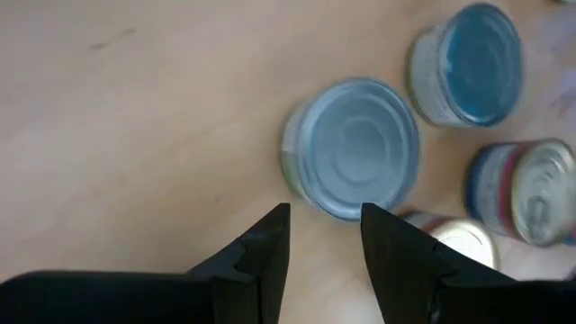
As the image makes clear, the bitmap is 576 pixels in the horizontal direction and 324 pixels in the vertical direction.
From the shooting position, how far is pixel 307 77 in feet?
0.613

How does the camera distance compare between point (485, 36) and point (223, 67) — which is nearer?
point (223, 67)

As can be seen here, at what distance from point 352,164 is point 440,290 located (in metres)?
0.111

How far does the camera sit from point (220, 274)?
0.185ft

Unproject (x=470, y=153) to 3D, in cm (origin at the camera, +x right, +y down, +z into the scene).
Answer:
(15.4, -1.0, 24.9)

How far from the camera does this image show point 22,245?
0.137m

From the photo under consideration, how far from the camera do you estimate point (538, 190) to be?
0.225m

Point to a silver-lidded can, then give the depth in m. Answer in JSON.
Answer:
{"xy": [355, 161], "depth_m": 0.167}

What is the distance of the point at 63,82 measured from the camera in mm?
139

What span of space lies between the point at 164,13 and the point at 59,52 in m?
0.053

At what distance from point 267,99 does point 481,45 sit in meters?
0.159

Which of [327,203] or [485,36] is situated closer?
[327,203]

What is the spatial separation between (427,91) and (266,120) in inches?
4.57

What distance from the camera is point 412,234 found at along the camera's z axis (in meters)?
0.079

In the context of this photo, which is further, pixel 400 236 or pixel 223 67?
pixel 223 67

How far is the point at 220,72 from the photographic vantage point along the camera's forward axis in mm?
166

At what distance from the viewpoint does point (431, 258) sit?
0.215 ft

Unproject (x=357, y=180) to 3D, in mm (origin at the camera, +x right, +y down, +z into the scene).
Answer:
(39, 9, 168)
